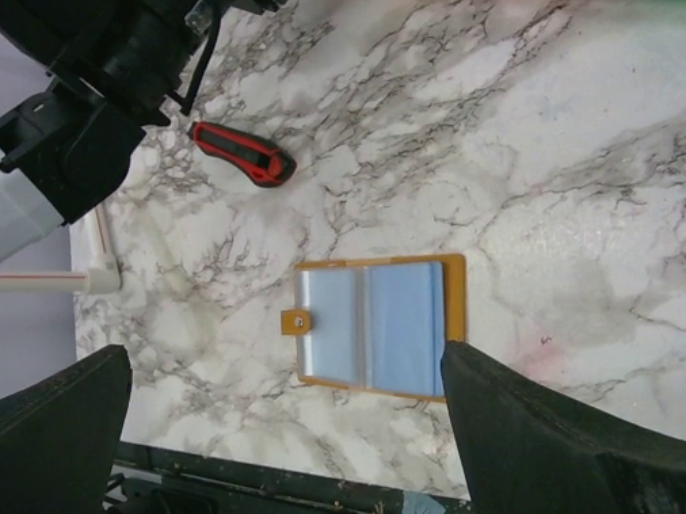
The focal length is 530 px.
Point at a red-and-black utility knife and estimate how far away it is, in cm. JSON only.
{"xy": [267, 166], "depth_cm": 48.1}
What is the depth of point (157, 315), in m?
0.64
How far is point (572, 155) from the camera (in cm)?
31.5
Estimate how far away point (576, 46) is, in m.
0.31
